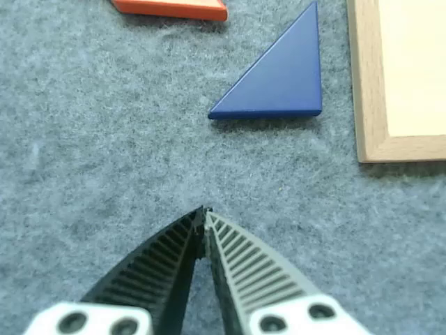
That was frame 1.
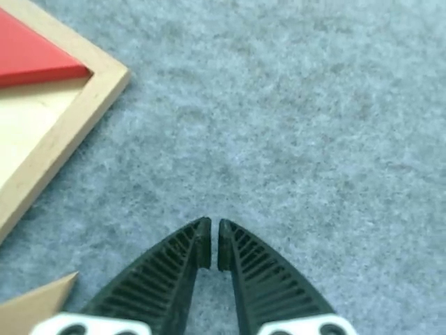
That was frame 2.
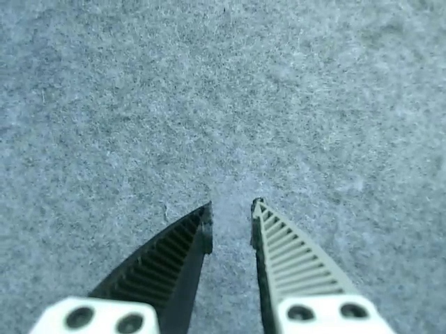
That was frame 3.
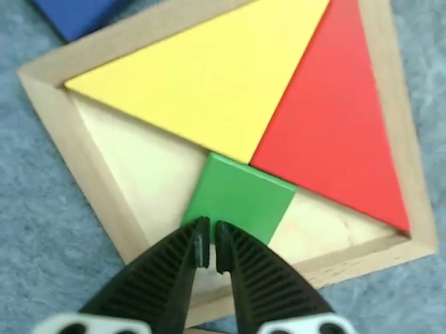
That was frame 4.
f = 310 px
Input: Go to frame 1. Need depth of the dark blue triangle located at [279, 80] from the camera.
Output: I'd say 12.9 cm.
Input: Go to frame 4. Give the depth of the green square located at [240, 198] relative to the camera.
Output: The camera is 11.8 cm from the green square located at [240, 198].
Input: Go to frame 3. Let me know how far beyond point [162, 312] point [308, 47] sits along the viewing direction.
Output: The gap is 8.4 cm.
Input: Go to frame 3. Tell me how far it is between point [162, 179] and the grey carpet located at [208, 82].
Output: ~5.6 cm
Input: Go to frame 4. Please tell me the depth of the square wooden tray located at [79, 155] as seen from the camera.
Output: I'd say 11.3 cm.
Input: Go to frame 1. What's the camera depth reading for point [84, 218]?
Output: 13.7 cm or so.
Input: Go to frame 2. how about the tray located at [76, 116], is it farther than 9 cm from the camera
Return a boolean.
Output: true
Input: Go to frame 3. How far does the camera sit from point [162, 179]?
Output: Roughly 16.3 cm.
